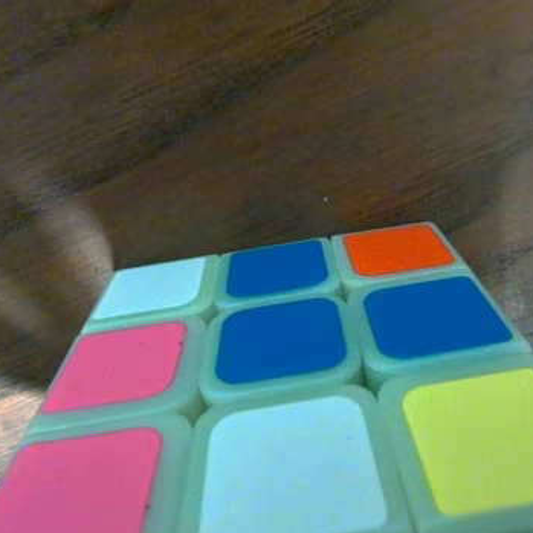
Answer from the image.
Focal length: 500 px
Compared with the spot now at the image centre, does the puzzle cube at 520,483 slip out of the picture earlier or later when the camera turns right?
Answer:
later
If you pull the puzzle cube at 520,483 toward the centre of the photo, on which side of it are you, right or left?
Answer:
left
